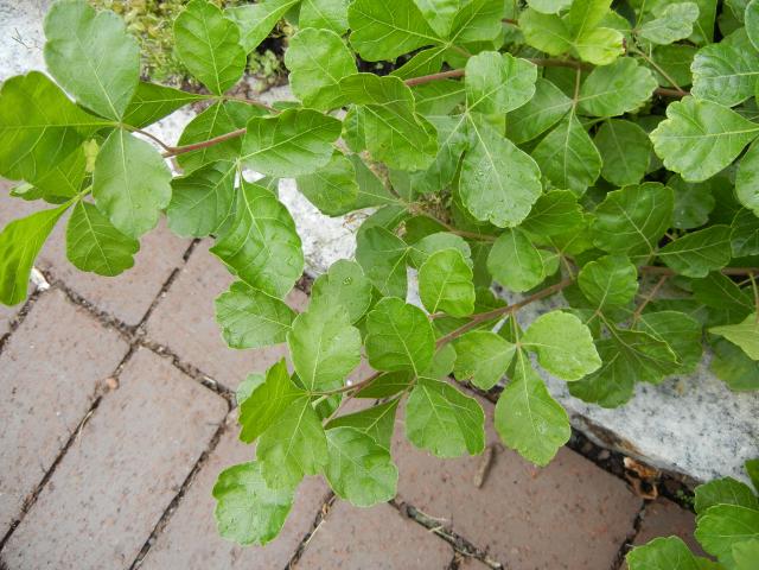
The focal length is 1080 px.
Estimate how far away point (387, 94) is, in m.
0.574
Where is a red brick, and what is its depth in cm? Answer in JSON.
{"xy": [201, 323], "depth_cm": 95.1}
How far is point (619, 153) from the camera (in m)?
0.716
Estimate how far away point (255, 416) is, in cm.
55.2
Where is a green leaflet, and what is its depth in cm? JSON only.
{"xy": [530, 416], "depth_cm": 62.9}
